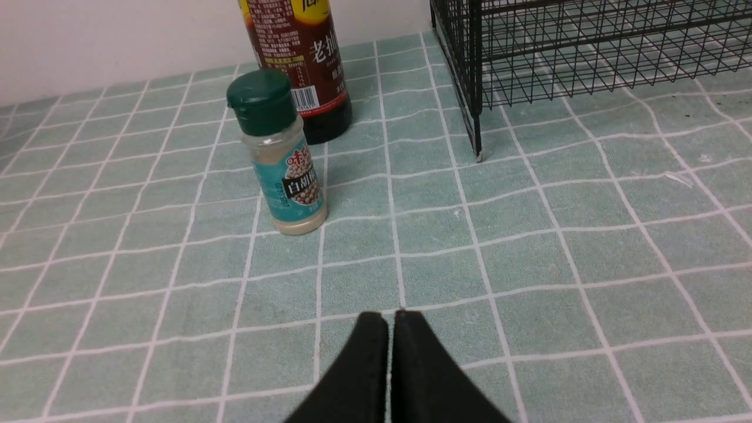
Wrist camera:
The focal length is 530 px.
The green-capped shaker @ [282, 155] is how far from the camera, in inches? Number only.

12.2

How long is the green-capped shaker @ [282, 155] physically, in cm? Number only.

10.6

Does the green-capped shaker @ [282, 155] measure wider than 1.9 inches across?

no

